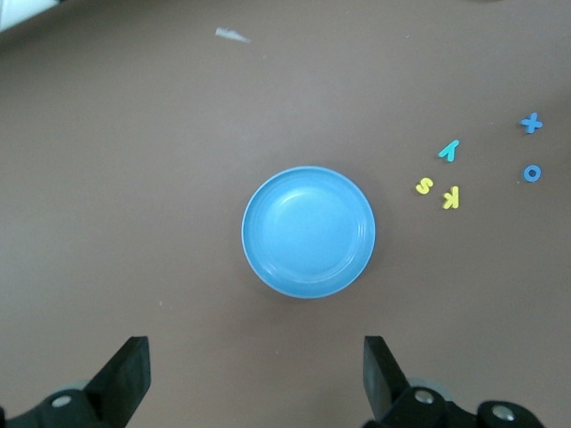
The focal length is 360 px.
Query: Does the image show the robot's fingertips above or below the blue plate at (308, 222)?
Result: In the image, the robot's fingertips are below the blue plate at (308, 222).
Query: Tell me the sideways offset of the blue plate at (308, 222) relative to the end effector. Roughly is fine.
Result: About 5 cm right, I think.
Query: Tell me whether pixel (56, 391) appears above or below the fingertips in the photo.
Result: Pixel (56, 391) appears below the fingertips in the photo.
